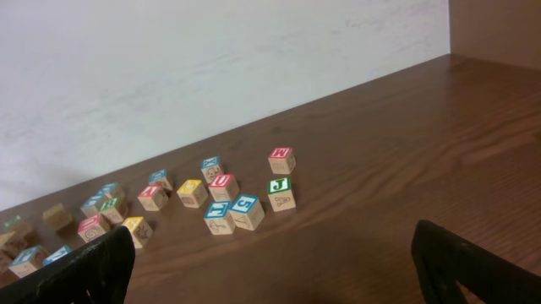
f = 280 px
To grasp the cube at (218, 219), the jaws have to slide left.
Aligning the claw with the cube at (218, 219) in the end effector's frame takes 6.2 cm to the left and 14.4 cm down.
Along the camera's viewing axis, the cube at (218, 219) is 33.5 cm out.
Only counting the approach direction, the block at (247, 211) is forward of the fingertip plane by 19.6 cm.
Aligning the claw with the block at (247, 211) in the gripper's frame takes 2.6 cm to the left and 13.0 cm down.
